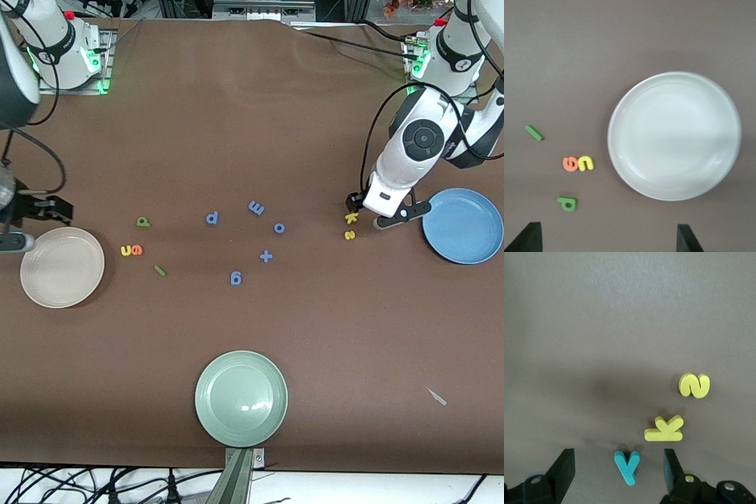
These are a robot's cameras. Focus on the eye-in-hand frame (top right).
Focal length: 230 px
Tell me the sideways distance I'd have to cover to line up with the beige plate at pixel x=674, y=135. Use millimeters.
Estimate: 90 millimetres to the right.
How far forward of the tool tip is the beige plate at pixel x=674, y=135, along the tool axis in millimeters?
That'd be 215 millimetres.
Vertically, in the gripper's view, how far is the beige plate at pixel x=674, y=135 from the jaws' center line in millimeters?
Around 50 millimetres up, I think.
